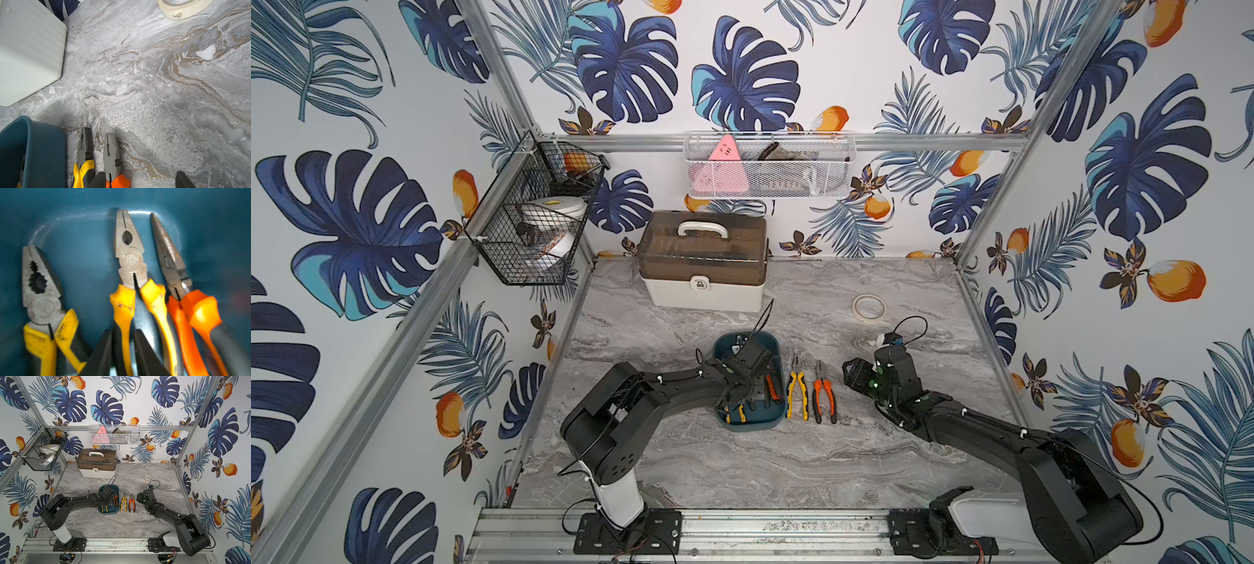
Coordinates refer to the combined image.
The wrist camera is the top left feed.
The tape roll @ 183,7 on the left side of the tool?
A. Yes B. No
B. No
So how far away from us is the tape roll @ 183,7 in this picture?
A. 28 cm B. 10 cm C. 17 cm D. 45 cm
C. 17 cm
